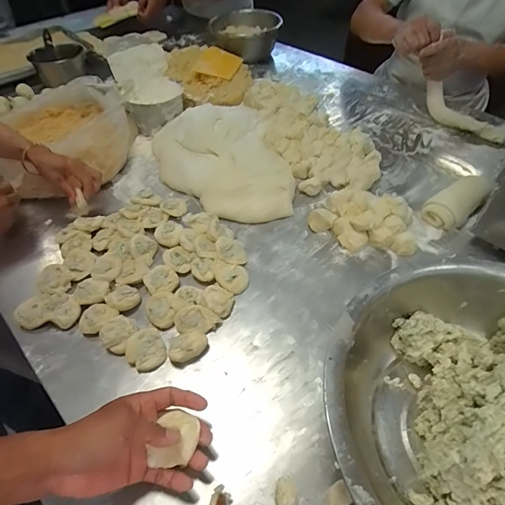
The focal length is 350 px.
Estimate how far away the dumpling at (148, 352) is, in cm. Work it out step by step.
Endpoints: (145, 328), (145, 372)
Physical size ≈ 6.5 cm
Size in pixels = 372 - 328 = 44 px
Distance from the camera = focal length * physical size / size in pixels = 350 * 6.5 / 44 = 51.7 cm
